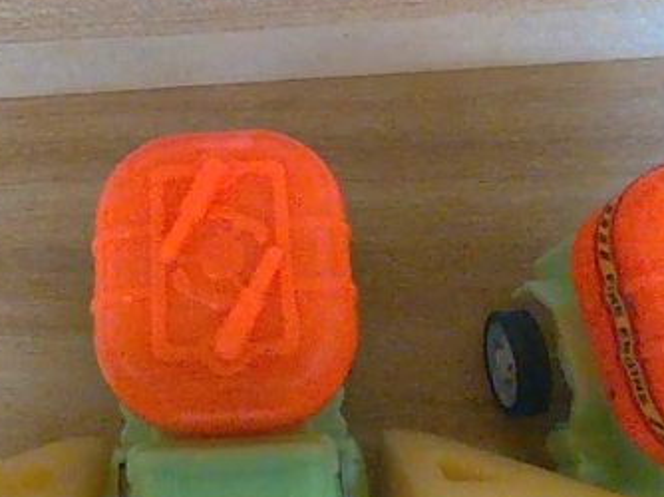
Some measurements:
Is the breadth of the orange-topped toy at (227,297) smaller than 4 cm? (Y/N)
Y.
